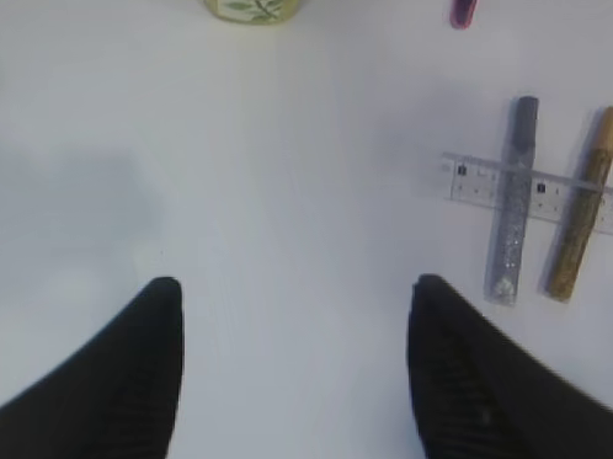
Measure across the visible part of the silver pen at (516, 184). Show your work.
True size ≈ 13.1 cm
Endpoints: (501, 302), (528, 96)
Apparent size = √((528 − 501)² + (302 − 96)²) = 208 px
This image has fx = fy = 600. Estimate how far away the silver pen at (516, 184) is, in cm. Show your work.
Depth = focal length × true size / apparent size = 600 × 13.1 / 208 = 37.8 cm
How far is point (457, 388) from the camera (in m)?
0.09
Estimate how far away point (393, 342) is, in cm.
35.2
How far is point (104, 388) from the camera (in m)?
0.08
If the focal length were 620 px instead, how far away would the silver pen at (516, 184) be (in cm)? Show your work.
Depth = focal length × true size / apparent size = 620 × 13.1 / 208 = 39.0 cm
